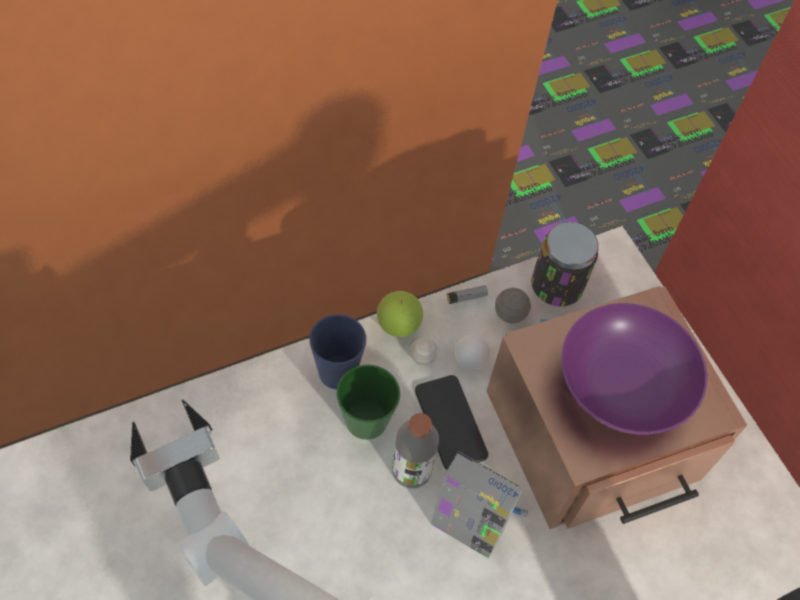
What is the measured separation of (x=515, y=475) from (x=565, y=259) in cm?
33.3

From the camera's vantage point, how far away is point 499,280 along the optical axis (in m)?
1.612

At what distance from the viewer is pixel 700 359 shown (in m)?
1.304

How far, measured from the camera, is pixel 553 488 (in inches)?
52.51

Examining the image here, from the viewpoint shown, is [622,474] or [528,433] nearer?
[622,474]

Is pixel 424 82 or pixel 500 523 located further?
pixel 424 82

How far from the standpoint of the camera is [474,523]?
4.255 feet

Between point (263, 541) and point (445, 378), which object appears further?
point (445, 378)

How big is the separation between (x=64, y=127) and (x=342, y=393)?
0.557 meters

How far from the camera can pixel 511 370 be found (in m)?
1.364

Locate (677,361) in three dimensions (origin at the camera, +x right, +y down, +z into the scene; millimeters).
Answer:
(376, 83, 1332)

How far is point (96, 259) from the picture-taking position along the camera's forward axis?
1.702 meters

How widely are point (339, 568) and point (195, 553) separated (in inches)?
10.05

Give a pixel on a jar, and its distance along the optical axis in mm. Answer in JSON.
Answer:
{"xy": [565, 264], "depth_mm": 1491}

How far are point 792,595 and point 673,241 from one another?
1.091 metres

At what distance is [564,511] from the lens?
134.2 cm

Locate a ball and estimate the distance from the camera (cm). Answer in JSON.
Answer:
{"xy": [512, 305], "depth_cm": 152.7}

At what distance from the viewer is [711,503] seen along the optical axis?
1433mm

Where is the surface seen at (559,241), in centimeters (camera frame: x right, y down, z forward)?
(24.5, -9.0, 150.7)
